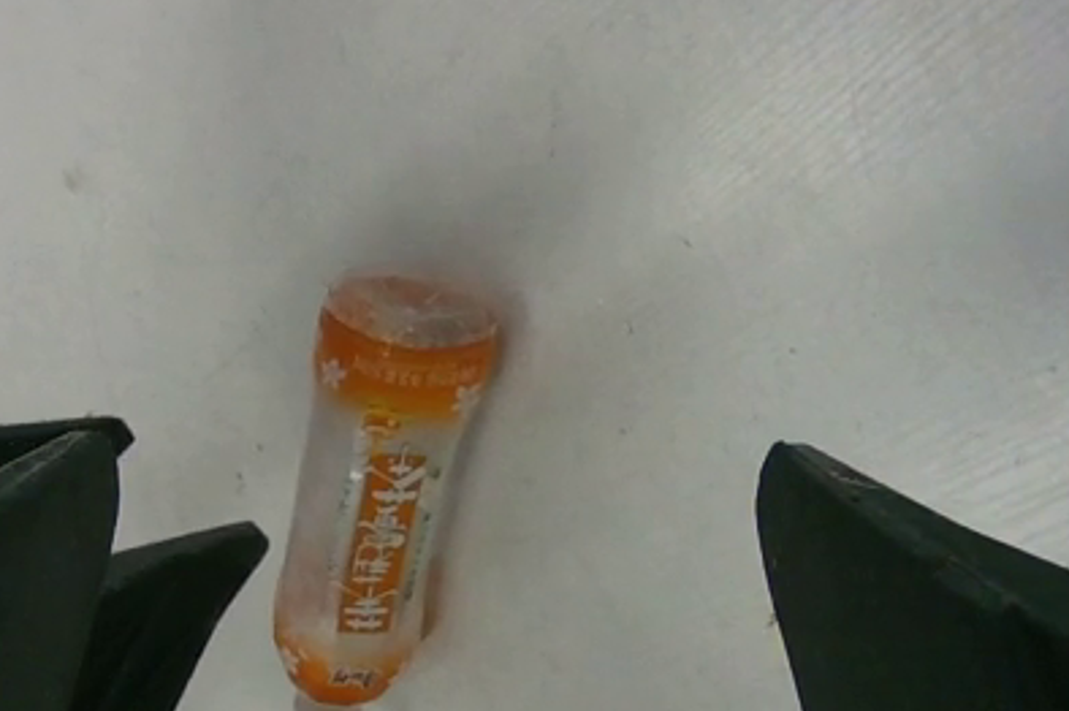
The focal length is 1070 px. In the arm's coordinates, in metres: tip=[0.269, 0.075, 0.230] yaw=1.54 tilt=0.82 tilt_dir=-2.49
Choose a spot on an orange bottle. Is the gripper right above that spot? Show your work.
Orange bottle: pixel (408, 343)
Going straight down, the gripper lands at: (855, 231)
Gap right in the image ~ -0.132 m
Gap up in the image ~ -0.045 m
Image right, in the arm's axes = (cos(yaw), sin(yaw)) = (cos(1.54), sin(1.54)) = (0.031, 1.000)
Image up, in the arm's axes = (-sin(yaw), cos(yaw)) = (-1.000, 0.031)
Move = gap right * image right + gap up * image up = -0.132 * (0.031, 1.000) + (-0.045) * (-1.000, 0.031) = (0.041, -0.133) m
New position = tip + move = (0.269, 0.075) + (0.041, -0.133) = (0.310, -0.058) m
Distance to move = sqrt(0.041**2 + (-0.133)**2) = 0.139 m
Lined up (within 0.02 m)? 0.139 >= 0.02, so no
